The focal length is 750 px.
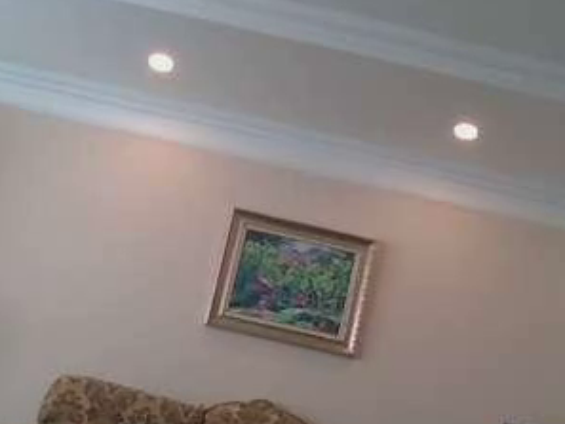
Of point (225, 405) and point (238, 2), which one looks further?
point (225, 405)

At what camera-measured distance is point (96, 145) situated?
408.7 cm

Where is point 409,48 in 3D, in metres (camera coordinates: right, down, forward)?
(0.544, -0.693, 3.228)

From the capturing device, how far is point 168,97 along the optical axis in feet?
13.55

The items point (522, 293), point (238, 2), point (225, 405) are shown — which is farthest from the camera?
point (522, 293)

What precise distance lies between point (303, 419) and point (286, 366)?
284mm

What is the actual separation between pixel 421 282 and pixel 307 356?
2.407 ft

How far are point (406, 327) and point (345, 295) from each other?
36.4 centimetres

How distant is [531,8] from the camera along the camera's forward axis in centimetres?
288.0

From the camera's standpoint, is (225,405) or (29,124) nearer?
(225,405)

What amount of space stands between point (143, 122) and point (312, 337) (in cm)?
148.9

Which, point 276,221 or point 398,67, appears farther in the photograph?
point 276,221

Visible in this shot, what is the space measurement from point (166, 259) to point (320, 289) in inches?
32.54

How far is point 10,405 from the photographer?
12.036 feet

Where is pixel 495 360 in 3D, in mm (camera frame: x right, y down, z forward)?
(1125, 786, 3870)

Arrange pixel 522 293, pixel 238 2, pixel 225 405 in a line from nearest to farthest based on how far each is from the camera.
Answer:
pixel 238 2 < pixel 225 405 < pixel 522 293

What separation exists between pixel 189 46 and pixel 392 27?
0.96 meters

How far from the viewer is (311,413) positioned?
12.275 feet

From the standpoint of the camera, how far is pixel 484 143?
3.81m

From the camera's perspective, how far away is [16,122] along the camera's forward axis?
4093 millimetres

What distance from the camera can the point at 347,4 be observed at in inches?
123.47

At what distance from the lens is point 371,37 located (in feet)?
10.59

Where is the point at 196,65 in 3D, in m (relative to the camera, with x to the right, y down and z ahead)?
(-0.415, -0.707, 3.690)
